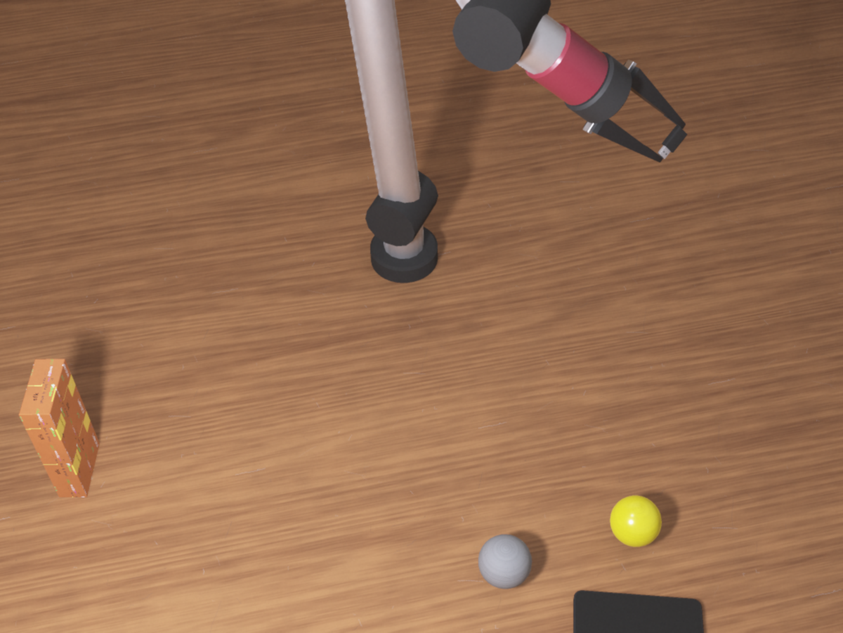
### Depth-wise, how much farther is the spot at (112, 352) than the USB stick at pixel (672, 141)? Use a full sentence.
The depth of the spot at (112, 352) minus the depth of the USB stick at pixel (672, 141) comes out to 28 cm.

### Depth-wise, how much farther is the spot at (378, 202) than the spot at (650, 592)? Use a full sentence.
The depth of the spot at (378, 202) minus the depth of the spot at (650, 592) comes out to 25 cm.

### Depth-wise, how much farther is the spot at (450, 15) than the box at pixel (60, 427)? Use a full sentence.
The depth of the spot at (450, 15) minus the depth of the box at pixel (60, 427) comes out to 81 cm.

